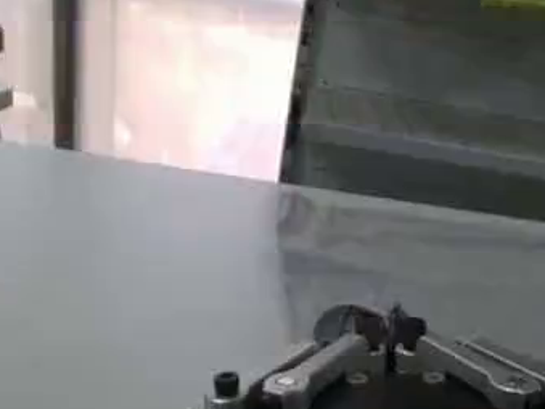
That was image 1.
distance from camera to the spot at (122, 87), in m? Close to 1.68 m.
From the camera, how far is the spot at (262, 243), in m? Estimated at 0.41 m.
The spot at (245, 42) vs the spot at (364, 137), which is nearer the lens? The spot at (364, 137) is nearer the lens.
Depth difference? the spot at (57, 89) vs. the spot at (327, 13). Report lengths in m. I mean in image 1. Something like 0.37 m.
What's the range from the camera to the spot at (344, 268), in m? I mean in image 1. It's 0.39 m away.
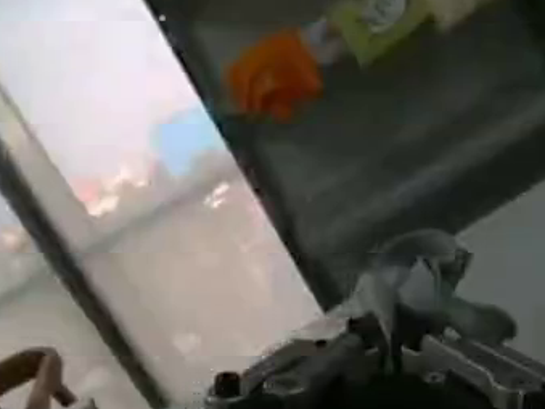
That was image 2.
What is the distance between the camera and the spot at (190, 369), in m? 1.86 m, roughly.
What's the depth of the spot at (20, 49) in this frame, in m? The camera is 1.69 m from the spot at (20, 49).
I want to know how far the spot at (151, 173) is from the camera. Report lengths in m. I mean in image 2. Its depth is about 1.74 m.
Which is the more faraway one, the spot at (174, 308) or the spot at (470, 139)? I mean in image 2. It would be the spot at (174, 308).
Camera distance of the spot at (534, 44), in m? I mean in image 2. About 1.47 m from the camera.
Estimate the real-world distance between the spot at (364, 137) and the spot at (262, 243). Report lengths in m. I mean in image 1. Straight line: 0.68 m.
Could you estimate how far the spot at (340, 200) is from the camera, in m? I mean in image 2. Looks like 1.36 m.
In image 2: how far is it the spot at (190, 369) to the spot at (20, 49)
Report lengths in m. Around 1.13 m.
